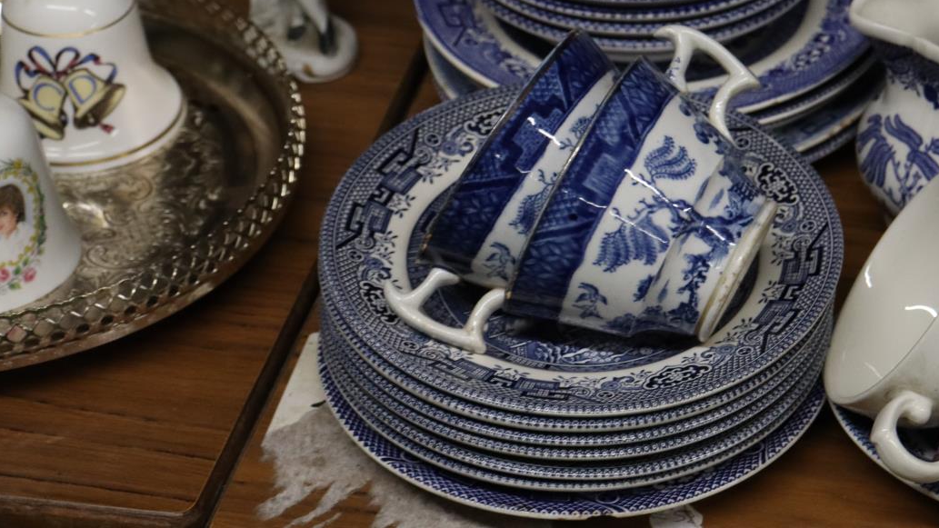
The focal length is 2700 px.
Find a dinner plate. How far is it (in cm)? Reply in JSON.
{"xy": [580, 355], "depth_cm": 91.7}
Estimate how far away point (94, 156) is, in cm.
103.2
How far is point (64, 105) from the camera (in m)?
1.02
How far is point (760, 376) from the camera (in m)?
0.90
